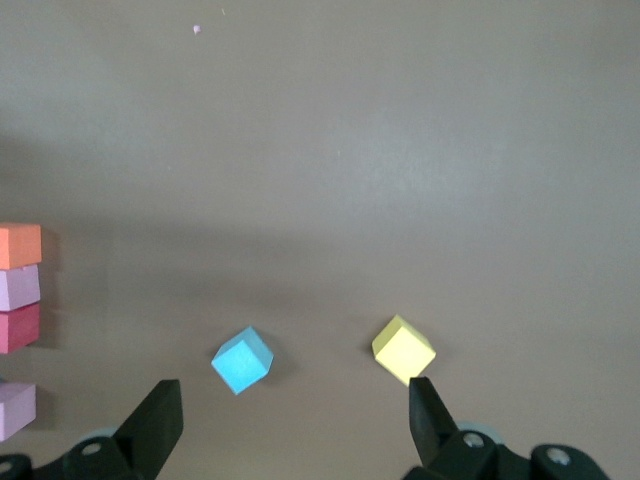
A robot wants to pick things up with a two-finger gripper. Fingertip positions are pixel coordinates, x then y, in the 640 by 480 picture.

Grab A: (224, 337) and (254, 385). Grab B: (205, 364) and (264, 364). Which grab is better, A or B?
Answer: A

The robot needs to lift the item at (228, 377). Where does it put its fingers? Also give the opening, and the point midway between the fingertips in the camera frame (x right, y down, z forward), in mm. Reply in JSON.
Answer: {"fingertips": [[216, 350], [274, 366]], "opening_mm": 90, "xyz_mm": [-116, 175, 579]}

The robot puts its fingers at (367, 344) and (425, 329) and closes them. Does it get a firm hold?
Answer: Yes

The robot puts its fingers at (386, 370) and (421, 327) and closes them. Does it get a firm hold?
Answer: Yes

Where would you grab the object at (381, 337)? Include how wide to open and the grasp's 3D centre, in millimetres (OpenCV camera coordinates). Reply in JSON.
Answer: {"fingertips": [[373, 357], [431, 337]], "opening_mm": 89, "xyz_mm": [116, 155, 565]}

